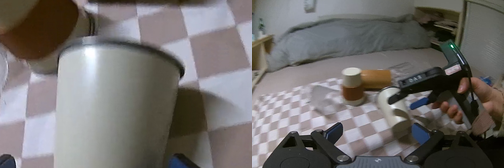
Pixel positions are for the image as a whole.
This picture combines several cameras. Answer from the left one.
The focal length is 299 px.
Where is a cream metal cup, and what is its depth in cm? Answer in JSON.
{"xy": [112, 135], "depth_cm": 12.7}
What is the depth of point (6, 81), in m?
0.311
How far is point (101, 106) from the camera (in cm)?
12.9
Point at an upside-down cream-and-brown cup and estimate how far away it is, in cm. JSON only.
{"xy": [25, 19], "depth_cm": 23.2}
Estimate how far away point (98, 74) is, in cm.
13.3
